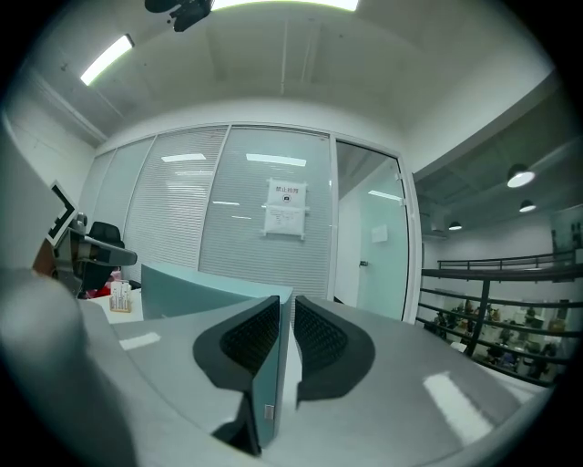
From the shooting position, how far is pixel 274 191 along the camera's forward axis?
3.659ft

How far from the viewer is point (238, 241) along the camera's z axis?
1.049 meters

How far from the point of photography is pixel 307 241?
108.9 centimetres

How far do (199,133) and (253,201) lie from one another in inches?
42.53

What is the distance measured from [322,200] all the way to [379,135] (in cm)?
122.2

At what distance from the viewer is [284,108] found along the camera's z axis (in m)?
1.273

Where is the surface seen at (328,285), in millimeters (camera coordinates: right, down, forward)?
(299, 441, 1026)

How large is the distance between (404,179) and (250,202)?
5.466ft

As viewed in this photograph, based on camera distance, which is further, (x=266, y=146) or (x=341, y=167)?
(x=341, y=167)

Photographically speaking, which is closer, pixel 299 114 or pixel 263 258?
pixel 263 258

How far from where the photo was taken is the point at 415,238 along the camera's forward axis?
3.710 ft

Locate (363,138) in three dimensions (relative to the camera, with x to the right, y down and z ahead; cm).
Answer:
(83.1, -104.0, 128.5)

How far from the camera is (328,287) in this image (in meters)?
1.023

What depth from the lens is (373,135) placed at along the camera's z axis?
130.7cm

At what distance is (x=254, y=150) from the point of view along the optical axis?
46.02 inches

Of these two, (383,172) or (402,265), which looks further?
(383,172)

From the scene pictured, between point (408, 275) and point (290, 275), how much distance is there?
1.205 m
